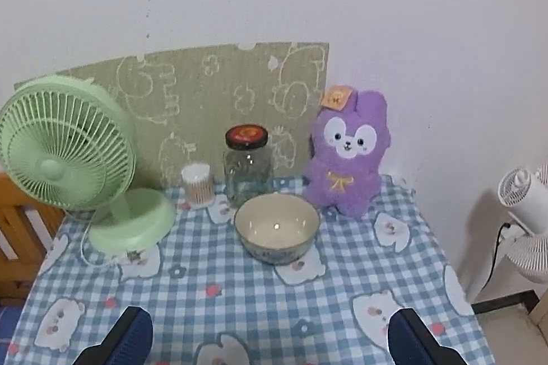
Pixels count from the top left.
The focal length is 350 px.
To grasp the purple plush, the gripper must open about 4.7 inches.
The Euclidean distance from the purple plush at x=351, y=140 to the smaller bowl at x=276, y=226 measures 7.4 inches.
